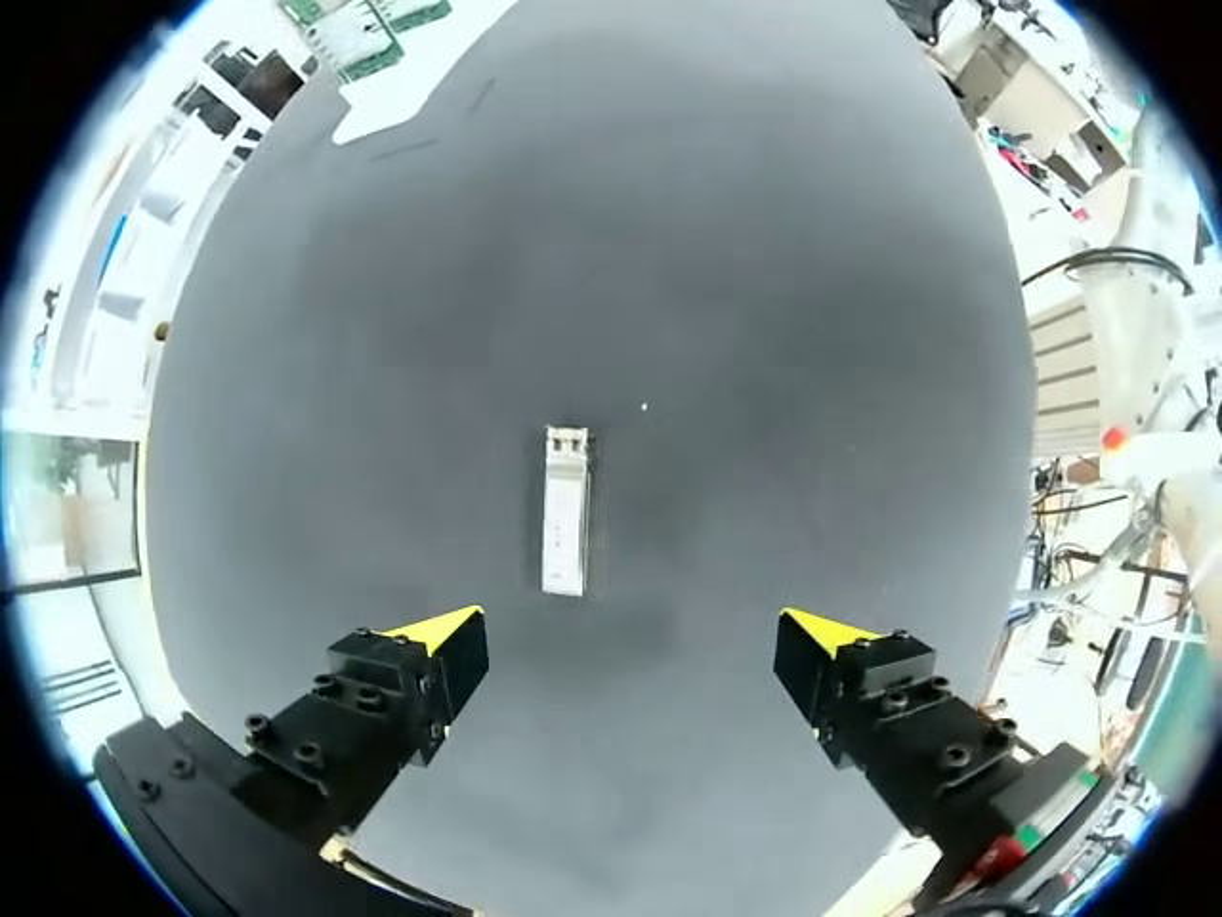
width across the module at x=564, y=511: 15 millimetres
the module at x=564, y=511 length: 56 millimetres
